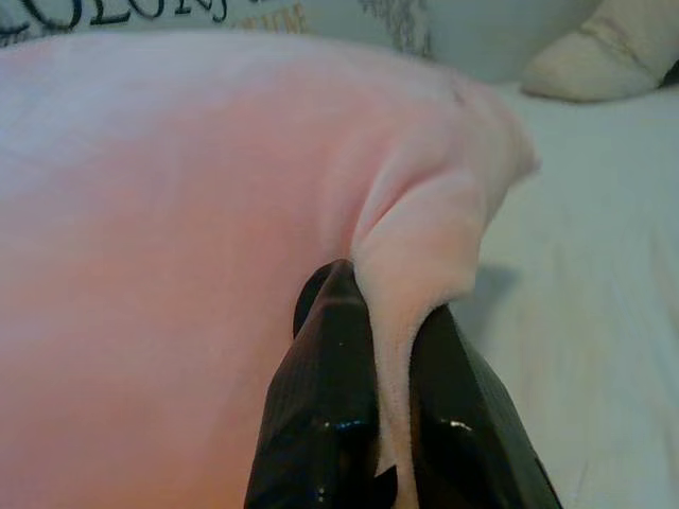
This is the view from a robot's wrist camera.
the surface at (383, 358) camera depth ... 6cm
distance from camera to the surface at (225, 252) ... 11cm
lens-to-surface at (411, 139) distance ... 12cm
